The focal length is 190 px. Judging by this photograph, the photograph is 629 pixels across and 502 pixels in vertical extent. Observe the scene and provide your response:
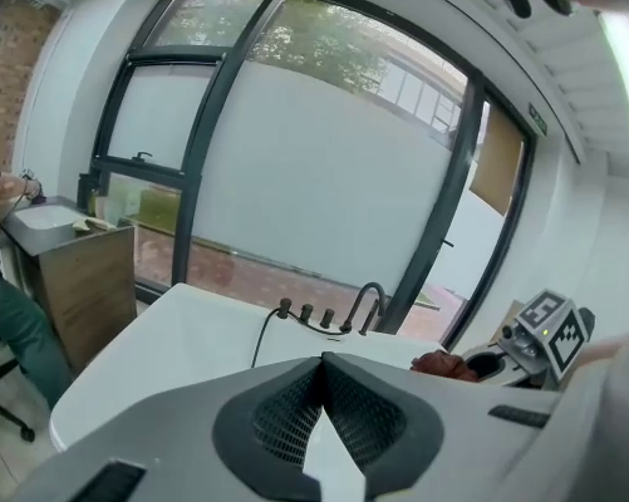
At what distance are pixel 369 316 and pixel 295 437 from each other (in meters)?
0.784

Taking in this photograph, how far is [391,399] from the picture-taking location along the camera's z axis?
0.182ft

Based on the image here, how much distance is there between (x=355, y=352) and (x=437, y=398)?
843 mm

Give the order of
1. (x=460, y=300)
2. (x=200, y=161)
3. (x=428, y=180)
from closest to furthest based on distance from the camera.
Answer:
(x=200, y=161), (x=428, y=180), (x=460, y=300)

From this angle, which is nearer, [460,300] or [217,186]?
[217,186]

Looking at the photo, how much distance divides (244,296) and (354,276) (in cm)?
75.2

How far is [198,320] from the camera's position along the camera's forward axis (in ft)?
2.106

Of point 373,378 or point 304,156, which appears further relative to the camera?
point 304,156

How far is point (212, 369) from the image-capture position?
66.6cm

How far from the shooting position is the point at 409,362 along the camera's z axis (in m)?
0.835

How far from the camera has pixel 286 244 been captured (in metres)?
1.132

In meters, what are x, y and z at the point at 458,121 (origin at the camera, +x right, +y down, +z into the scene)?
(1.022, -0.957, 1.033)

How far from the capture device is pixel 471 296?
144.3 cm

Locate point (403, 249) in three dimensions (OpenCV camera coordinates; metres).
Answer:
(0.609, -0.019, 1.229)

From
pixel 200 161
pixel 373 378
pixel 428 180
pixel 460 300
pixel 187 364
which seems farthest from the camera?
pixel 460 300

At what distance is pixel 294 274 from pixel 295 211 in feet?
1.281

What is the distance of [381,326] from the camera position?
1365 millimetres

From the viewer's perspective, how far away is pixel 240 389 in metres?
0.063

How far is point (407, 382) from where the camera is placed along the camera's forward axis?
67mm

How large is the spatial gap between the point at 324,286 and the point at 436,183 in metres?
1.039

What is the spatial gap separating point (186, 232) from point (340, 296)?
106.4 centimetres

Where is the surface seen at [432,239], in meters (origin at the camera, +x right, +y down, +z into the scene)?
(0.815, -0.094, 1.192)

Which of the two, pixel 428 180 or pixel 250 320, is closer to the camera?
pixel 250 320
